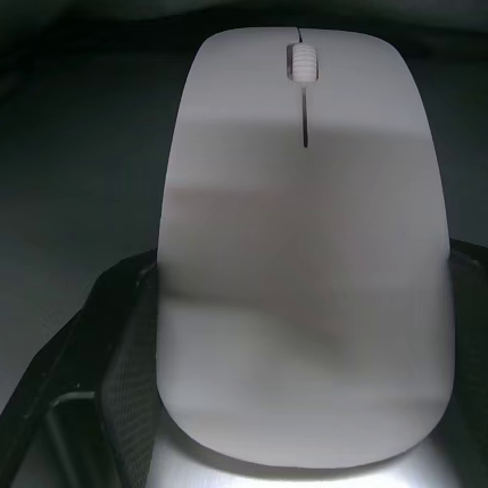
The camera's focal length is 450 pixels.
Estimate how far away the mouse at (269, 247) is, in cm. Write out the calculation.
Physical span ~ 5.3 cm
Opposite edges: (158, 247), (448, 247)
Span in pixels = 448 - 158 = 290 px
Depth = focal length * physical span / span in pixels = 450 * 5.3 / 290 = 8.2 cm
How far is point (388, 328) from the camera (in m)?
0.08
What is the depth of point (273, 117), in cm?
9.3
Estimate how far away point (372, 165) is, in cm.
8.8
